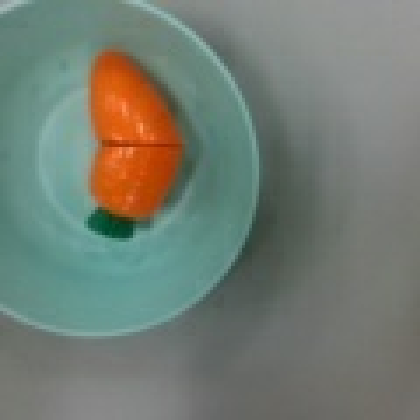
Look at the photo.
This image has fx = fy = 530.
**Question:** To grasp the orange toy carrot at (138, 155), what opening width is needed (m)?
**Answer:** About 0.034 m.

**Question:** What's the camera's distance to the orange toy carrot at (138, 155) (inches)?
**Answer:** The depth is 8.5 in.

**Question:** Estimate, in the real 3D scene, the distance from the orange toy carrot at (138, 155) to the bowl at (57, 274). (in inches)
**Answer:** About 2.7 in, straight-line.

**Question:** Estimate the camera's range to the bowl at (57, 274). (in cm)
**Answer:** Roughly 24.0 cm.

